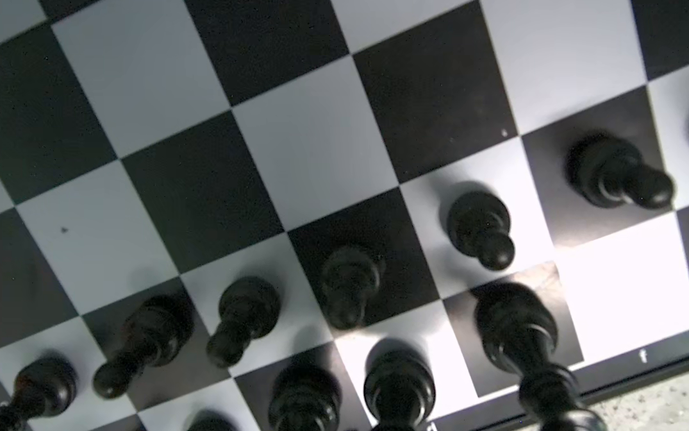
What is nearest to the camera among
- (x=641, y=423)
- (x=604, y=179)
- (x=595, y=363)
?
(x=604, y=179)

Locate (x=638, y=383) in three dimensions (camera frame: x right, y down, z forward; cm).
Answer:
(8.4, 4.5, 11.7)

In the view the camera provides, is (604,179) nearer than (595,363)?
Yes

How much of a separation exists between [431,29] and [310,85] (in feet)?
0.102

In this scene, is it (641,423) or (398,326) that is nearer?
(398,326)

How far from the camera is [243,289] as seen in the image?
11.5cm

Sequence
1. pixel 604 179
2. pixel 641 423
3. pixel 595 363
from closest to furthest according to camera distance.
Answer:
pixel 604 179
pixel 595 363
pixel 641 423

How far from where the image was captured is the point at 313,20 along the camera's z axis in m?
0.100

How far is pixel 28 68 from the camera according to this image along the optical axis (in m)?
0.110

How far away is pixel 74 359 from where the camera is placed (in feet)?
0.432

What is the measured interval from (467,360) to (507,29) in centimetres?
8.1

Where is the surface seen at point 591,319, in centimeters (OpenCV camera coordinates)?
(6.8, 2.6, 11.2)

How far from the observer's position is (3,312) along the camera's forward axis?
0.130m

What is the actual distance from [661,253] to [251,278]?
0.108 meters

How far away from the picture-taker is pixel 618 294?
4.32 inches

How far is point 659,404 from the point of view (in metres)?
0.136

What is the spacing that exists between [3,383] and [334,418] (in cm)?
9.8

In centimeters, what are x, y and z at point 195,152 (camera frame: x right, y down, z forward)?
(-3.6, -1.5, 11.1)

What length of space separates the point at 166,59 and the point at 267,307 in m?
0.061

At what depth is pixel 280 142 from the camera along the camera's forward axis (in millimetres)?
108

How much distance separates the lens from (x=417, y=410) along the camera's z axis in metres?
0.108

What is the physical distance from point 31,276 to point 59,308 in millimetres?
11
